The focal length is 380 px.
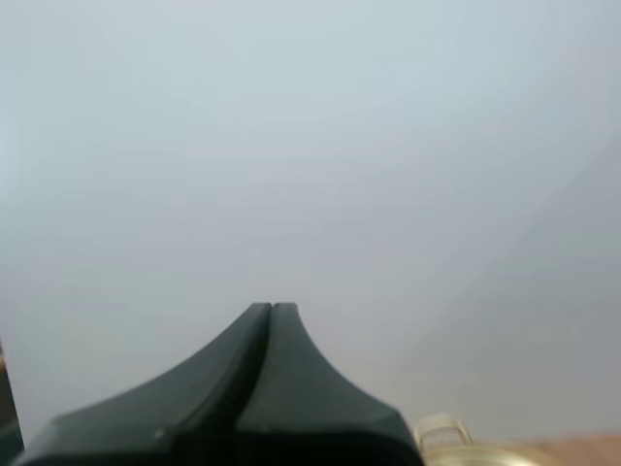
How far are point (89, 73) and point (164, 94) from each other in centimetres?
10.8

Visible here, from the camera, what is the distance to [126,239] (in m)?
0.499

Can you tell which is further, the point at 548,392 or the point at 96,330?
the point at 96,330

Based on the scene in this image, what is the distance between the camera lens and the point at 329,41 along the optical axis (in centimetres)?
47.7

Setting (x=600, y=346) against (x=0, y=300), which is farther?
(x=0, y=300)

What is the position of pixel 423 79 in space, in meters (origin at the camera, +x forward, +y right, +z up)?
(0.469, 0.132, 0.191)

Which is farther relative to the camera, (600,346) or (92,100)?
(92,100)

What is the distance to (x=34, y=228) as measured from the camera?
20.29 inches

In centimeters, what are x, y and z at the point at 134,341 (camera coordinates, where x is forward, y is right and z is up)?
(50.7, -24.8, -14.8)

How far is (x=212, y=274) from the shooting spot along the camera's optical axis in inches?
19.56

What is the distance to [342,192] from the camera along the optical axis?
47.7cm

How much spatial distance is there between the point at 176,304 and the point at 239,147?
0.224 metres

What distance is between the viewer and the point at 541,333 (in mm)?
454

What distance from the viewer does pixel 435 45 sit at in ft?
1.539

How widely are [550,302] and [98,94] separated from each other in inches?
25.04

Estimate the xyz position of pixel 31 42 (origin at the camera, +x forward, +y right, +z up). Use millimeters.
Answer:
(500, -382, 254)

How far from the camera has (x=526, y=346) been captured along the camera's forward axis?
0.455 metres

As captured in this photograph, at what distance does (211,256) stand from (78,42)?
1.108 feet

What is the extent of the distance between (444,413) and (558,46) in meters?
0.473

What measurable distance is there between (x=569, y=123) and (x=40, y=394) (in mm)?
783

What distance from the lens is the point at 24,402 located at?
52.1 centimetres
